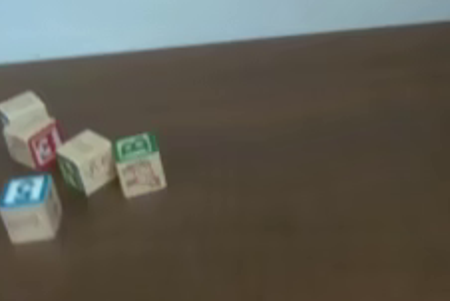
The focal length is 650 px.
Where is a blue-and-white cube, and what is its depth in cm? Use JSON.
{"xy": [30, 210], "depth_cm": 41.1}
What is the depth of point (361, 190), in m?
0.432
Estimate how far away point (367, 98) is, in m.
0.528
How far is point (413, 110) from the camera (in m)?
0.506
